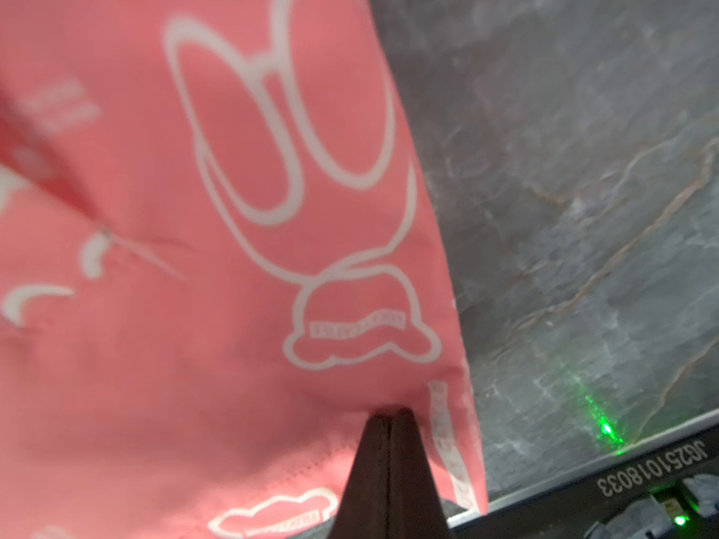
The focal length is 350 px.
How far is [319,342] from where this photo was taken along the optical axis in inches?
2.98

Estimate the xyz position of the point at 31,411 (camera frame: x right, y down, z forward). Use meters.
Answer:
(-0.062, 0.025, 0.073)

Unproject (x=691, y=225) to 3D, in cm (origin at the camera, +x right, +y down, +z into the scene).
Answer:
(8.6, -1.1, 8.4)

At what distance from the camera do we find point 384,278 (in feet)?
0.231

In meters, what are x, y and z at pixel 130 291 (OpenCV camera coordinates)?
(-0.041, 0.003, 0.068)

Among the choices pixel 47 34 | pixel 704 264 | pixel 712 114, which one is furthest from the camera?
pixel 704 264

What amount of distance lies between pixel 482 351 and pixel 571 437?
60mm

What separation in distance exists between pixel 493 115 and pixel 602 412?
4.19 inches

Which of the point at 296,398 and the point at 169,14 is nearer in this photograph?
the point at 169,14

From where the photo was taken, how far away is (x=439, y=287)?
0.240 feet

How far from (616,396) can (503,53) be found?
0.365ft

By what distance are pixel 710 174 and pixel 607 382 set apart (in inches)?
2.55

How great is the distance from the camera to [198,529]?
0.097 metres

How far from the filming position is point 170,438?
8.2 centimetres

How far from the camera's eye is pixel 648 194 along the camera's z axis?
78 mm

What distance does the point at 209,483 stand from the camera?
0.295 ft

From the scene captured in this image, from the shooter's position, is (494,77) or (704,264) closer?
(494,77)

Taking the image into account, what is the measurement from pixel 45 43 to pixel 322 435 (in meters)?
0.083

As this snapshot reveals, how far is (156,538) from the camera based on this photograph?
95 mm

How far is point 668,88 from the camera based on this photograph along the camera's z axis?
0.067 meters

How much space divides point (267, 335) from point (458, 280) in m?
0.045

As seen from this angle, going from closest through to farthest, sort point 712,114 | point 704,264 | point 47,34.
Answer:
point 47,34
point 712,114
point 704,264
